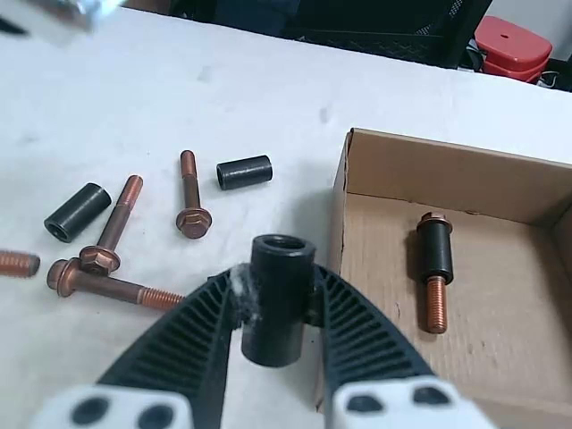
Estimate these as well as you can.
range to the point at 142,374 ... 0.085 meters
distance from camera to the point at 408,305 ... 0.228 meters
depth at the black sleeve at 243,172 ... 0.265 meters
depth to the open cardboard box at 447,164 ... 0.253 meters
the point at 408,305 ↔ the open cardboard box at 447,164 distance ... 0.091 meters
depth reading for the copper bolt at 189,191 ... 0.255 meters
